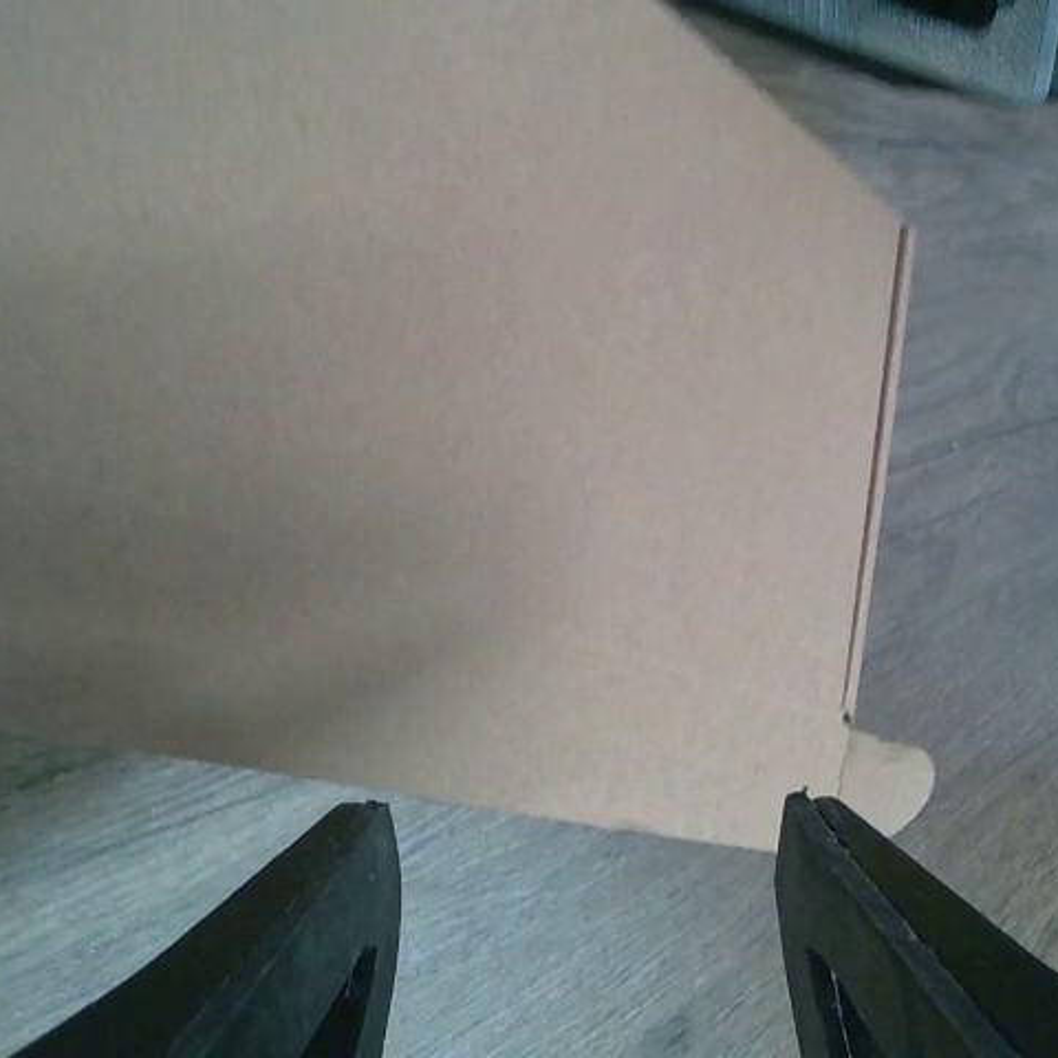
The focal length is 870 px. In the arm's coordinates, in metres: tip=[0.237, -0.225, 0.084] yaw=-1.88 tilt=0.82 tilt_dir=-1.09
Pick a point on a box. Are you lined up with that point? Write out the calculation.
Box: at (382, 395)
Where the gripper would land if lowered vertically: (336, 769)
Offset right in the picture: about 0.006 m
Offset up in the picture: about 0.069 m
Picture right, in the arm's axes = (cos(yaw), sin(yaw)) = (cos(-1.88), sin(-1.88)) = (-0.304, -0.953)
Picture up, in the arm's axes = (-sin(yaw), cos(yaw)) = (0.953, -0.304)
Move = offset right * picture right + offset up * picture up = 0.006 * (-0.304, -0.953) + 0.069 * (0.953, -0.304) = (0.064, -0.027) m
Goal = tip + move = (0.237, -0.225) + (0.064, -0.027) = (0.301, -0.252) m
Length of the move = sqrt(0.064^2 + (-0.027)^2) = 0.069 m
Lined up (within 0.02 m)? 0.069 >= 0.02, so no
